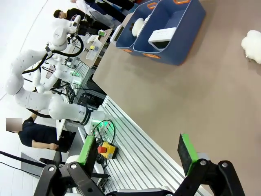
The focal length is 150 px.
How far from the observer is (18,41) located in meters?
3.40

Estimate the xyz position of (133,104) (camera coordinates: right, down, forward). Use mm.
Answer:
(11, 16, 578)

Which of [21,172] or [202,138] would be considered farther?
[21,172]

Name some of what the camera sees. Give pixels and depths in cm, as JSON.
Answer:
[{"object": "clock", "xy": [163, 38], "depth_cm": 43.3}, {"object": "basket", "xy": [171, 55], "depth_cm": 41.1}]

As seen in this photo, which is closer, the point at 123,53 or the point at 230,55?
the point at 230,55

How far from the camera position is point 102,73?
97.1 centimetres

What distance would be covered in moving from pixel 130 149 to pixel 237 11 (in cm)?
73.8

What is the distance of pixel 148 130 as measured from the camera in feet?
1.53

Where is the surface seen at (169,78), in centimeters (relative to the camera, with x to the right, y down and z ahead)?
(12.7, -7.4, 47.6)

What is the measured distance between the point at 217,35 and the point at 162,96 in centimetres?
26.8

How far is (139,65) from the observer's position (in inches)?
25.38

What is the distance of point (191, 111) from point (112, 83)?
19.99 inches

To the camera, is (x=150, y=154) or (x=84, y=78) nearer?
(x=150, y=154)

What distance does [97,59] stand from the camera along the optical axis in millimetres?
1711

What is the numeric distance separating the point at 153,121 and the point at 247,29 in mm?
409

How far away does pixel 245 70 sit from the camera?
27.4cm

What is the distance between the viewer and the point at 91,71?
179.3 centimetres

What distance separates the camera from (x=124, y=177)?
0.67 m
